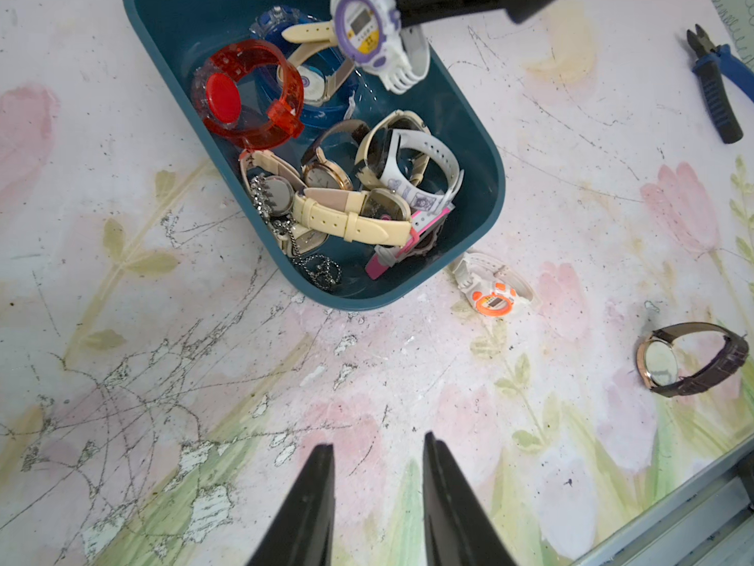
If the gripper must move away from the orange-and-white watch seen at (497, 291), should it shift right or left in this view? Left.
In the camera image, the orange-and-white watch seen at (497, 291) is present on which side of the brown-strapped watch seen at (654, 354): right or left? Left.
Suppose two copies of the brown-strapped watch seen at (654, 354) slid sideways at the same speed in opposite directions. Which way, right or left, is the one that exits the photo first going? Right.
